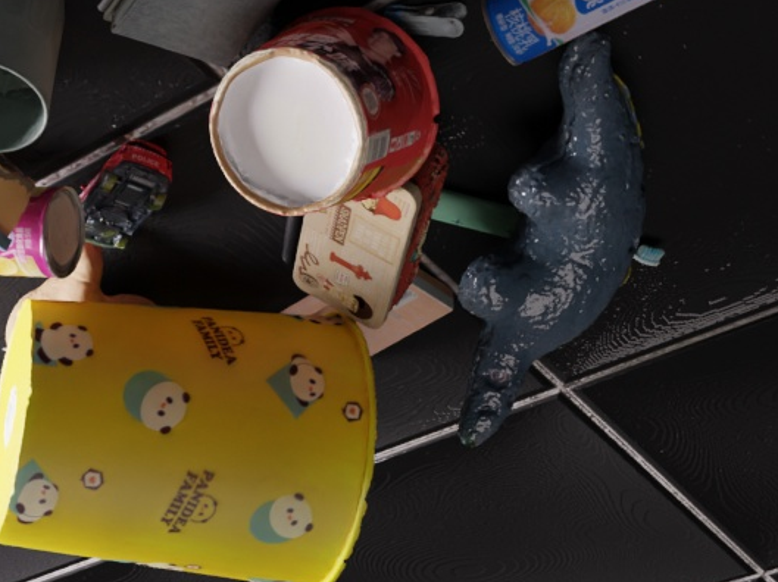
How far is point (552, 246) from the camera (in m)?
0.97
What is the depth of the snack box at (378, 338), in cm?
118.0
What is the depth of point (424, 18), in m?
0.92
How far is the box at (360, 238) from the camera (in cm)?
103.4
